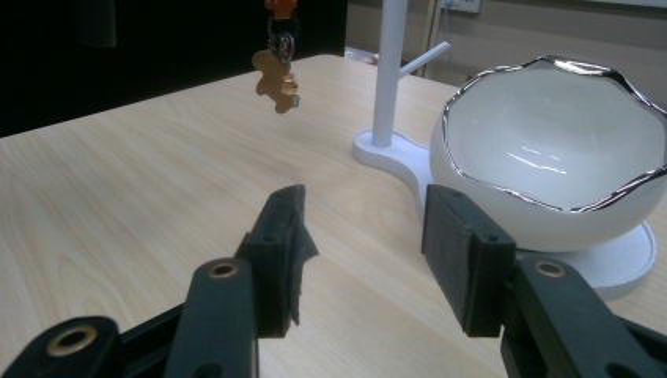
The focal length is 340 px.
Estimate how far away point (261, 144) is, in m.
0.372
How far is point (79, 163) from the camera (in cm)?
33.1
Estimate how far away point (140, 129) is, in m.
0.390
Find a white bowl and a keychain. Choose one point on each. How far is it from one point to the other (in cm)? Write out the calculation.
White bowl: pixel (549, 137), depth ≈ 25.4 cm
Keychain: pixel (271, 59), depth ≈ 29.4 cm
Gap across the image ≈ 22.8 cm
Depth gap = 29.4 - 25.4 = 4.0 cm
Straight-line distance = sqrt(gap across the image^2 + depth gap^2) = sqrt(22.8^2 + 4.0^2) = 23.1 cm
